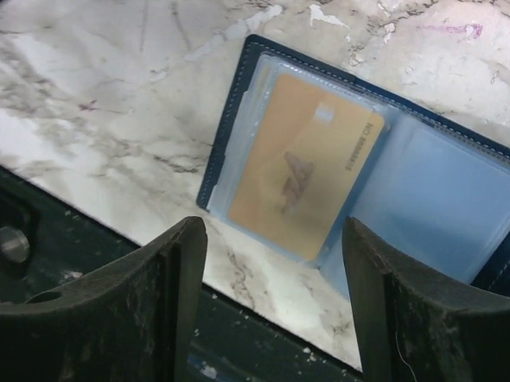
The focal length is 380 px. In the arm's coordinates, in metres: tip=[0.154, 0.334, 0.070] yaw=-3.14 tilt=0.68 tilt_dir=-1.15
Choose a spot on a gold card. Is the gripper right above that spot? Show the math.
Gold card: at (302, 176)
Going straight down, the gripper lands at: (304, 193)
Offset right in the picture: about -0.001 m
Offset up in the picture: about 0.009 m
Picture right, in the arm's axes = (cos(yaw), sin(yaw)) = (cos(-3.14), sin(-3.14)) = (-1.000, -0.002)
Picture up, in the arm's axes = (-sin(yaw), cos(yaw)) = (0.002, -1.000)
Move = offset right * picture right + offset up * picture up = -0.001 * (-1.000, -0.002) + 0.009 * (0.002, -1.000) = (0.001, -0.009) m
Goal = tip + move = (0.154, 0.334) + (0.001, -0.009) = (0.155, 0.325) m
Distance to move = sqrt(0.001^2 + (-0.009)^2) = 0.009 m
Lined up (within 0.02 m)? 0.009 < 0.02, so yes
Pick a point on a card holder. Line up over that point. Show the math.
Card holder: at (453, 201)
Going straight down, the gripper lands at: (304, 193)
Offset right in the picture: about 0.069 m
Offset up in the picture: about 0.004 m
Picture right, in the arm's axes = (cos(yaw), sin(yaw)) = (cos(-3.14), sin(-3.14)) = (-1.000, -0.002)
Picture up, in the arm's axes = (-sin(yaw), cos(yaw)) = (0.002, -1.000)
Move = offset right * picture right + offset up * picture up = 0.069 * (-1.000, -0.002) + 0.004 * (0.002, -1.000) = (-0.069, -0.004) m
Goal = tip + move = (0.154, 0.334) + (-0.069, -0.004) = (0.085, 0.330) m
Distance to move = sqrt((-0.069)^2 + (-0.004)^2) = 0.069 m
Already lined up (within 0.02 m)? 0.069 >= 0.02, so no
